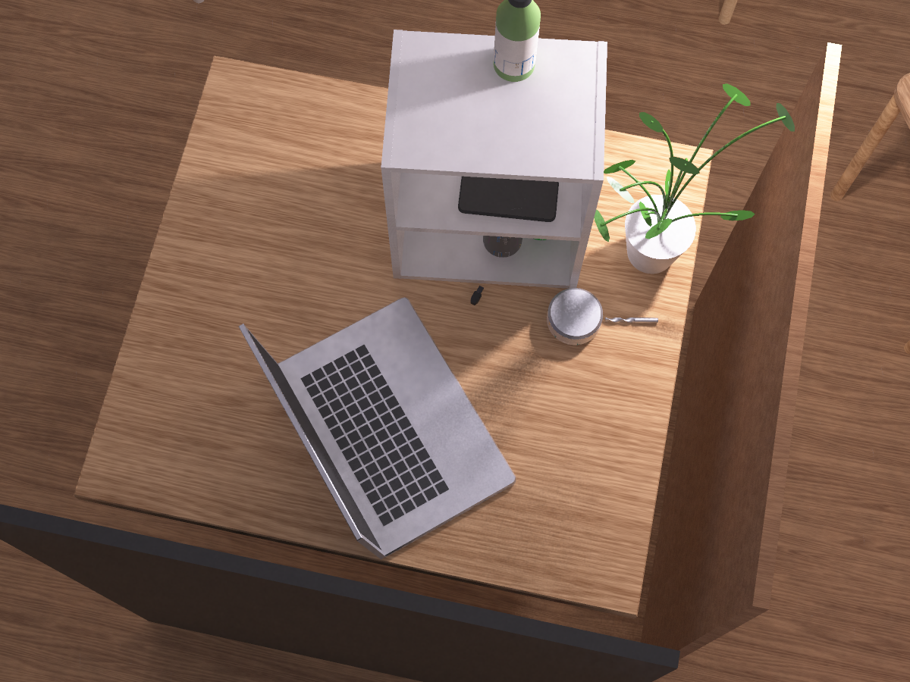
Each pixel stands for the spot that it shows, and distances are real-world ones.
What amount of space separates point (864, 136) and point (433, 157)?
1558mm

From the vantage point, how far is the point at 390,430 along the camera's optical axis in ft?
6.263

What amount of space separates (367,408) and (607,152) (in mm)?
586

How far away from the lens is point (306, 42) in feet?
9.647

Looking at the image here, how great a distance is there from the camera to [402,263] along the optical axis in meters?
2.001

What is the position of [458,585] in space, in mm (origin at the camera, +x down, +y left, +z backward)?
(487, -7, -2525)

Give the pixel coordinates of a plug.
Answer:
(476,295)

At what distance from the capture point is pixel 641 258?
193.8 centimetres

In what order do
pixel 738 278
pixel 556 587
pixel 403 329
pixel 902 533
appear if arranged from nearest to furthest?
1. pixel 556 587
2. pixel 403 329
3. pixel 738 278
4. pixel 902 533

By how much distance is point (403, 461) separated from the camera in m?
1.893

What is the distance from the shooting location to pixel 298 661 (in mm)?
2475

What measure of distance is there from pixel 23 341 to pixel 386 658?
1110mm

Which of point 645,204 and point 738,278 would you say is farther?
point 738,278

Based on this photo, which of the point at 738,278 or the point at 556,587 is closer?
the point at 556,587

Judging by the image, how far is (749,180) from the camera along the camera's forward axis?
2.826 meters

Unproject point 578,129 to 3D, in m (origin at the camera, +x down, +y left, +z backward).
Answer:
(-0.279, -0.163, -1.667)

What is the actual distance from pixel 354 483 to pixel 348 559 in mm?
699

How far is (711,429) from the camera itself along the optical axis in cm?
211.9
